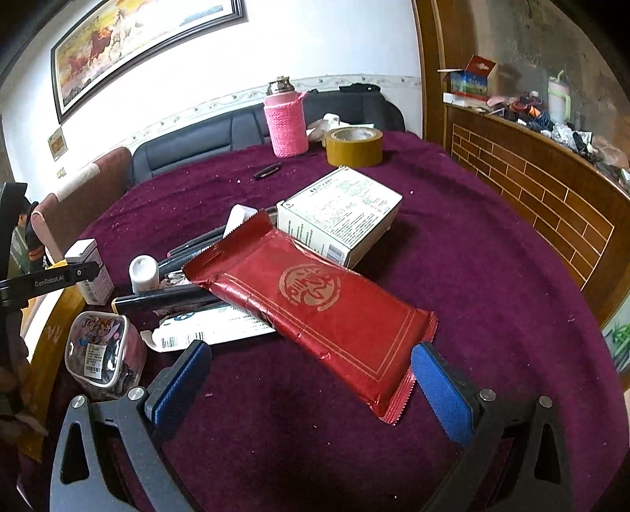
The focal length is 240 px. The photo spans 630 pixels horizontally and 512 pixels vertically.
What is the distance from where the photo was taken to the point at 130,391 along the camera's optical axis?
0.06 meters

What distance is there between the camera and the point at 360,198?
0.20 meters

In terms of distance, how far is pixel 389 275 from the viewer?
0.20 metres

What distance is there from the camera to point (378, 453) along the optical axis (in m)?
0.10

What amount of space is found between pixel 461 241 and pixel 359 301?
148mm

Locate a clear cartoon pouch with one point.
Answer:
[102,347]

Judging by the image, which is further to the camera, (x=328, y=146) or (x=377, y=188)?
(x=328, y=146)

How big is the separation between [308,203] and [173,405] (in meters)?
0.17

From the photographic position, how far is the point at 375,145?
0.36 meters

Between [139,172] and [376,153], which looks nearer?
[376,153]

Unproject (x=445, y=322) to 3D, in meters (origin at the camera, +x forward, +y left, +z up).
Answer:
(0.154, -0.098, -0.039)

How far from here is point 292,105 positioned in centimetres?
39.5

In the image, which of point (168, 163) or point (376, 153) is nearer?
point (376, 153)

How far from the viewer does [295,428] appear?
0.386 feet

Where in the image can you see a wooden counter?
(532, 189)

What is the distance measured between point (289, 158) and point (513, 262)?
1.464 feet

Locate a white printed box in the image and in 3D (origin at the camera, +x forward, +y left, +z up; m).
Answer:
[343,212], at (0.189, -0.025, 0.046)

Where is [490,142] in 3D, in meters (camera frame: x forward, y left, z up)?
(0.686, -0.744, 0.531)

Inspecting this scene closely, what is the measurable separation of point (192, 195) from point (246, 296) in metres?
0.36

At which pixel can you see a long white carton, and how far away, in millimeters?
[221, 327], 157 millimeters

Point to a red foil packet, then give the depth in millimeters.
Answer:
(315, 311), 147 millimeters

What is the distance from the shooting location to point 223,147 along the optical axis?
4.239 ft
